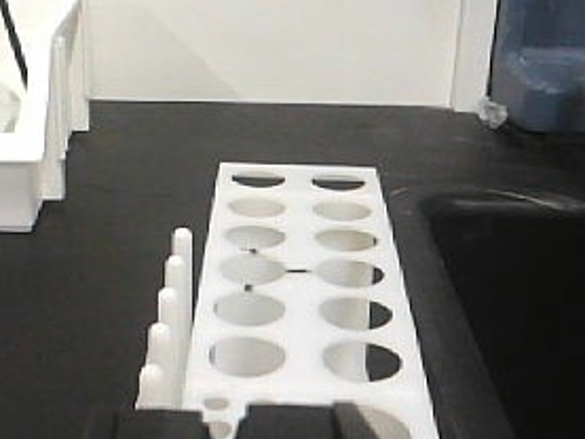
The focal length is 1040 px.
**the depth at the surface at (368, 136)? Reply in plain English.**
I'd say 0.796 m.

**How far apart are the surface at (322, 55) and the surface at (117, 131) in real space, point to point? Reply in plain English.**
About 0.185 m.

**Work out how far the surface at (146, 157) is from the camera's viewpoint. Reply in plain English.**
Roughly 0.737 m.

